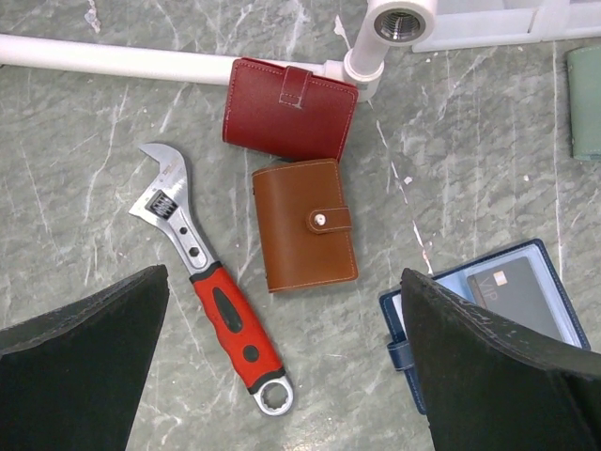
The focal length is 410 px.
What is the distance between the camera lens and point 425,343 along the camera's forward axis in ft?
0.390

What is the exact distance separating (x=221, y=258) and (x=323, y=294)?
0.094 m

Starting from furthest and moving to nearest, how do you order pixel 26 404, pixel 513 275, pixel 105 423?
pixel 513 275 → pixel 105 423 → pixel 26 404

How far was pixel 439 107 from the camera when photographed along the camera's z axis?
383mm

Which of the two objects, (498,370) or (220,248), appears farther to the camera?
(220,248)

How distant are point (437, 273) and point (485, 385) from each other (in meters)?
0.286

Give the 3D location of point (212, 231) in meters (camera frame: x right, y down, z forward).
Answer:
(-0.078, 0.005, 0.358)

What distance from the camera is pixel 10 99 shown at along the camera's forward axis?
1.221 feet

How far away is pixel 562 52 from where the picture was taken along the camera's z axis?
15.59 inches

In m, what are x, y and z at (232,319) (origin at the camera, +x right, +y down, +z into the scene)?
(-0.056, 0.077, 0.331)

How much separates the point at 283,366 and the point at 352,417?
2.86 inches

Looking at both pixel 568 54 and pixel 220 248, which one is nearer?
pixel 220 248

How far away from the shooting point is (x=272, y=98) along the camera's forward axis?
329 mm

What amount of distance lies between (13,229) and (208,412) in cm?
23.4

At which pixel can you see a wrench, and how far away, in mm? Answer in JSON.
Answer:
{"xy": [226, 315], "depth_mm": 332}

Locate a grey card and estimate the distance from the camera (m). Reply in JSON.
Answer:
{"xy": [517, 291], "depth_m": 0.339}

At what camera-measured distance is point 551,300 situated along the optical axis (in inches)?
13.27

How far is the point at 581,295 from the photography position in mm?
359

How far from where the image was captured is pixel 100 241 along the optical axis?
35.4cm
